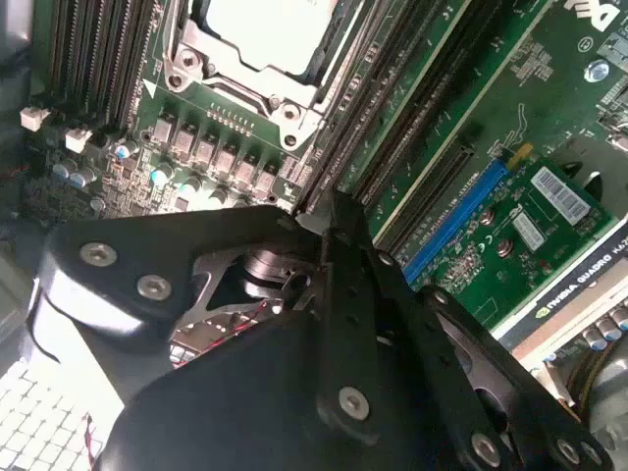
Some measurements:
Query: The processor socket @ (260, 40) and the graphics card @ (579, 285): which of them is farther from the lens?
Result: I think the processor socket.
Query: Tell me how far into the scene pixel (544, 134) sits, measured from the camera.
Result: Looks like 16.4 cm.
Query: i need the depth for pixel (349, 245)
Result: That's 12.8 cm.
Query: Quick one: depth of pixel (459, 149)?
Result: Around 17.2 cm.
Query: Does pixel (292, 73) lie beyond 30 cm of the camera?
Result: No
